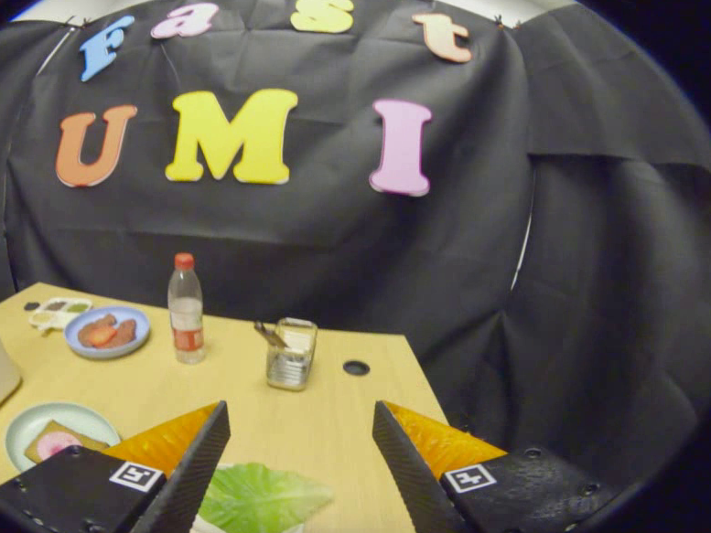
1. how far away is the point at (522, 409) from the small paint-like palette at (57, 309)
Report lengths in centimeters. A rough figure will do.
About 127 cm, straight-line.
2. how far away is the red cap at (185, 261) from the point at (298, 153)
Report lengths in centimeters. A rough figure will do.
About 46 cm, straight-line.
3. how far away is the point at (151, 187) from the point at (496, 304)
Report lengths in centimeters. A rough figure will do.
About 111 cm, straight-line.
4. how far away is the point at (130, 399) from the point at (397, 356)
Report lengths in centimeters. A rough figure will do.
About 54 cm, straight-line.
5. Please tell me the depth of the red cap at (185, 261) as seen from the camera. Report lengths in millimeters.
The red cap at (185, 261) sits about 420 mm away.
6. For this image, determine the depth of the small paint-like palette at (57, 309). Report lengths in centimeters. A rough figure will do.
The camera is 43 cm from the small paint-like palette at (57, 309).
